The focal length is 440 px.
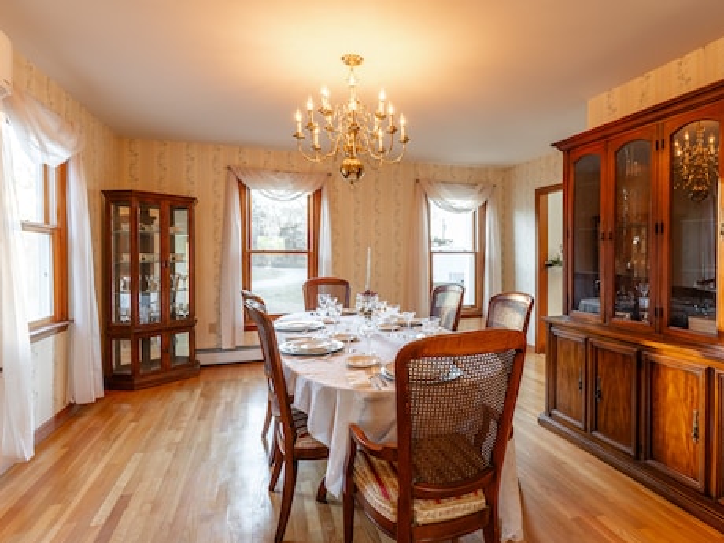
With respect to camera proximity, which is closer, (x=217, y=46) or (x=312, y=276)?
(x=217, y=46)

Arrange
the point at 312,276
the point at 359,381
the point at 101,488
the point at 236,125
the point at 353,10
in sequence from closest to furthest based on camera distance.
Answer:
1. the point at 359,381
2. the point at 353,10
3. the point at 101,488
4. the point at 236,125
5. the point at 312,276

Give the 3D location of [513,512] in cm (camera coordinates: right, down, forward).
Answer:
(63, 99, 181)

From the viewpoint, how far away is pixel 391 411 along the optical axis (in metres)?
1.73

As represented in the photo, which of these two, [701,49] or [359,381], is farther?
[701,49]

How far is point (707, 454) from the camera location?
6.70 feet

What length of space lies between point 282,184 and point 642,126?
3764 mm

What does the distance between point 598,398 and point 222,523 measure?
2.25 meters

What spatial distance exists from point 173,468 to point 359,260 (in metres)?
3.28

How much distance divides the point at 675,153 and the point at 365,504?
7.75 ft

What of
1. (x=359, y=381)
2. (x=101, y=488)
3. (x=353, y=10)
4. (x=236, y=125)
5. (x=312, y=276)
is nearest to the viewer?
(x=359, y=381)

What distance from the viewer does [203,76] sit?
310 centimetres

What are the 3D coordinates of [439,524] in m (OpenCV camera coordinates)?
(0.28, 0.88, 1.54)

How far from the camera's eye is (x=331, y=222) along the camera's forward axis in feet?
17.8

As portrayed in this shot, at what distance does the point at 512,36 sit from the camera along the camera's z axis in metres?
2.38

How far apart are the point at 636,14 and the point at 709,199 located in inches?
39.7

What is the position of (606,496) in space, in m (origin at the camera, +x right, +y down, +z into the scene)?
(1.31, 1.20, 2.29)

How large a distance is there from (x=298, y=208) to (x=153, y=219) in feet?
5.23

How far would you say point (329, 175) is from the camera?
17.6ft

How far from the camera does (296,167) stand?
17.6 feet

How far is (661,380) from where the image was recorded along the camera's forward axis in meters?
2.30

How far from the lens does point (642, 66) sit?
2664 mm
